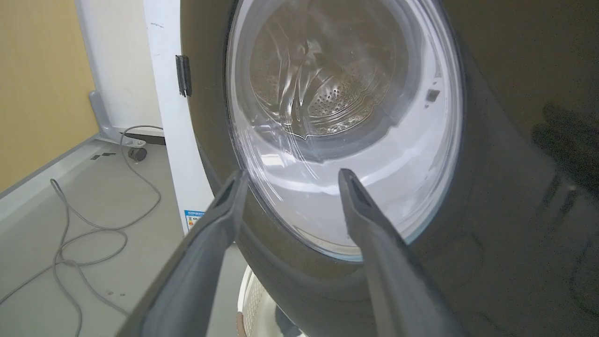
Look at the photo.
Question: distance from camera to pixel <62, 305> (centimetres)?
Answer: 46.8 cm

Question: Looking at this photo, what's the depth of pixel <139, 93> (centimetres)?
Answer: 92.6 cm

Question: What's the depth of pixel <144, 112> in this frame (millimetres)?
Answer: 969 mm

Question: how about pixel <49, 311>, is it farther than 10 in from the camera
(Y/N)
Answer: Y

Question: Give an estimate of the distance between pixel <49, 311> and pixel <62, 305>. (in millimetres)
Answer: 26 mm

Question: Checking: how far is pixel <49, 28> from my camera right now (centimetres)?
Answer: 66.1 cm

